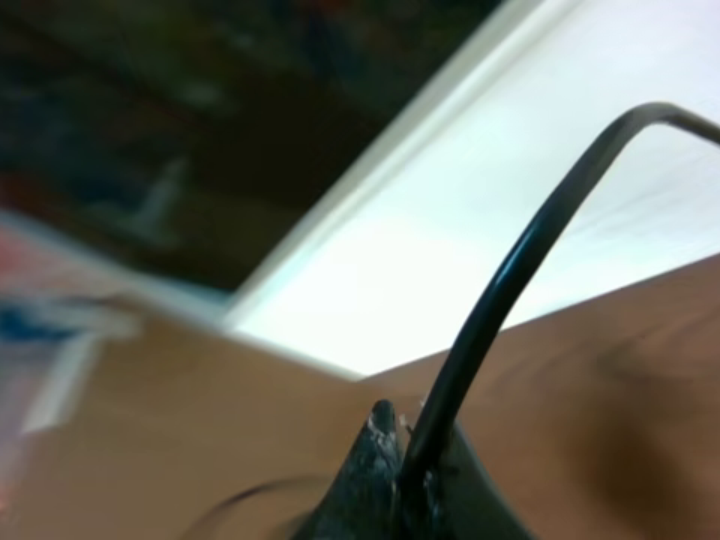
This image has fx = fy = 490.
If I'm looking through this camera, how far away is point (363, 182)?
Looks like 0.573 meters.

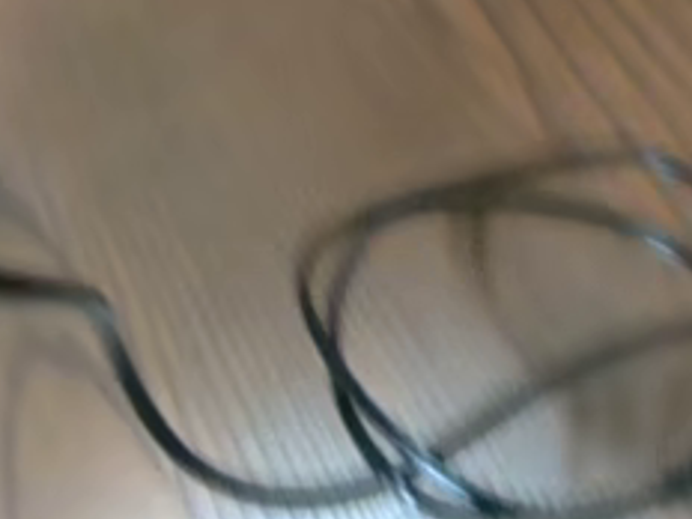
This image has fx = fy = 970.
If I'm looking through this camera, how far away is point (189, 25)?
Looks like 0.429 meters.

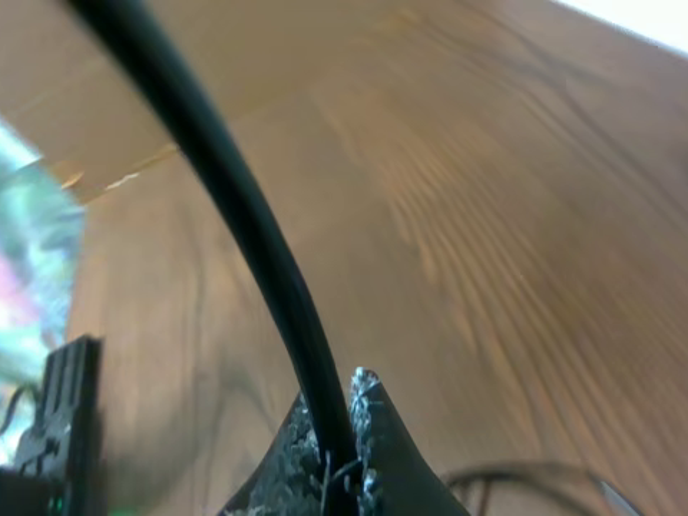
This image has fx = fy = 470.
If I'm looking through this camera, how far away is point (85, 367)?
Looks like 0.529 meters.

